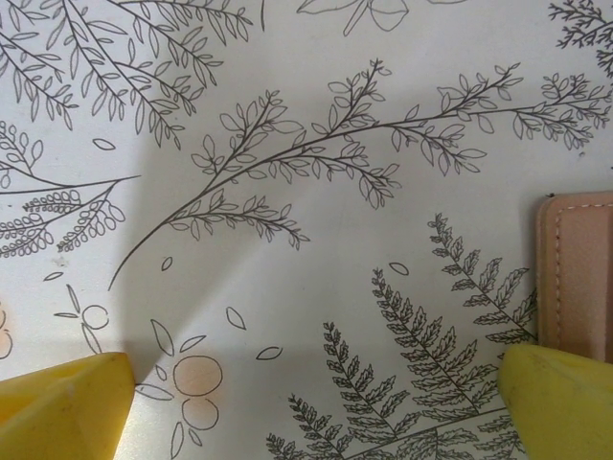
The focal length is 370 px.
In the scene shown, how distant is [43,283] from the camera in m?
0.10

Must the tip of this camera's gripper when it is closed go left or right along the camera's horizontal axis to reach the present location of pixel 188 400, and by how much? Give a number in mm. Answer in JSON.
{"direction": "left", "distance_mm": 33}

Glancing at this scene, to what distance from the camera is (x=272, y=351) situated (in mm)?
95

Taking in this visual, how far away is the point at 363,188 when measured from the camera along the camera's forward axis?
9.2 cm

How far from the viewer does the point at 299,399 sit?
0.10 meters

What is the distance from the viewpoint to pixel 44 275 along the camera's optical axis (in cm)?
9.6

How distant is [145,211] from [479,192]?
83 mm

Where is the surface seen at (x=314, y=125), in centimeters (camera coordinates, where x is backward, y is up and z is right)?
(-9.1, 2.6, 0.1)

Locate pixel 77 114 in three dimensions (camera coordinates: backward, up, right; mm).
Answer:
(-93, 29, -59)

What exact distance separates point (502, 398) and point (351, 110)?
8.2 centimetres

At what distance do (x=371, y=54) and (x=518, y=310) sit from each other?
2.87 inches

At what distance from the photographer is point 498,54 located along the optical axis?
8.9cm

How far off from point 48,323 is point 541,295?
125mm

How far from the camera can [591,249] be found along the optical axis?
0.288 ft

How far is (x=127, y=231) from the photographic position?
94 mm

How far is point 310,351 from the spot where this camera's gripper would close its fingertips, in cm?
0.4

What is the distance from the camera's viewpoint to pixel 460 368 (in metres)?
0.09

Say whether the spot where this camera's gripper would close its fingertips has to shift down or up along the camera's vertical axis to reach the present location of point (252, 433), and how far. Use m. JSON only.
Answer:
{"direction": "down", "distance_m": 0.018}

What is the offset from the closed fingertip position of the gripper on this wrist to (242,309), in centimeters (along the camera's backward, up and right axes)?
(-0.1, 1.5, -1.9)

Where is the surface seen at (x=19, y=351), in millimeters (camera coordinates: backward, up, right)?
(-97, -32, -76)

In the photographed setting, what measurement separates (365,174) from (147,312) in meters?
0.07
